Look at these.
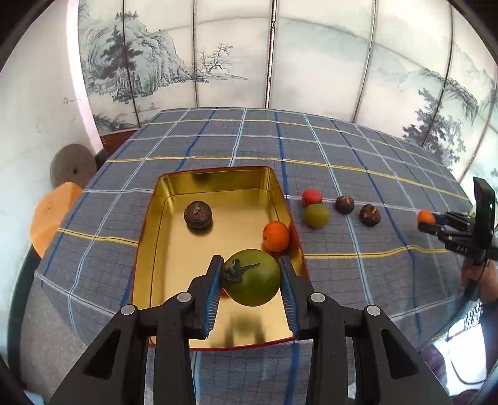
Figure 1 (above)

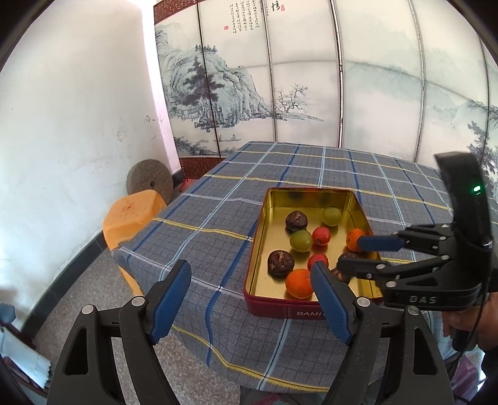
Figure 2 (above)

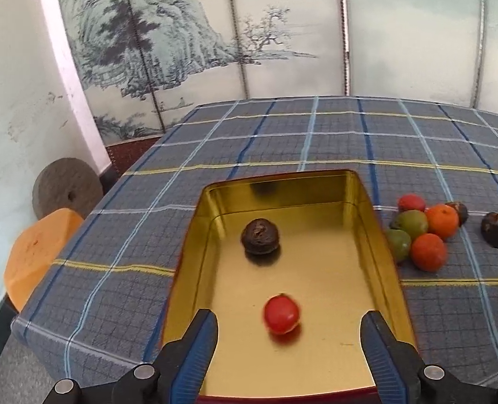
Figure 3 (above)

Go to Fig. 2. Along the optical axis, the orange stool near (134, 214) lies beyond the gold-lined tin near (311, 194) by 37 cm.
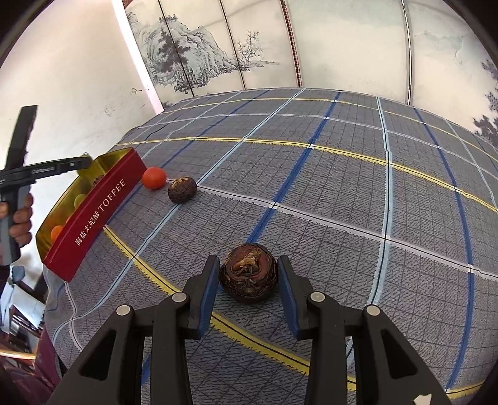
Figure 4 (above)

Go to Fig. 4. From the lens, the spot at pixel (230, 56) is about 91 cm away.
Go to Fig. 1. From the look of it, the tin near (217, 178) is 29 cm from the camera.
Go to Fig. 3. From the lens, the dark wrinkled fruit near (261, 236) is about 29 cm away.
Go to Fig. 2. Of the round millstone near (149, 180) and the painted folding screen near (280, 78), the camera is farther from the round millstone.
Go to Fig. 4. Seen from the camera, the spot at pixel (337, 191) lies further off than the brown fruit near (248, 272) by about 6 cm.
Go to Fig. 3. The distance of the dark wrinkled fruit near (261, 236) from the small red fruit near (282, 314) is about 10 cm.
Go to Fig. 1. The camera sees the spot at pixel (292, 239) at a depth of 22 cm.
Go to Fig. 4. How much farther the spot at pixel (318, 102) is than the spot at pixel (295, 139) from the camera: 10 cm.
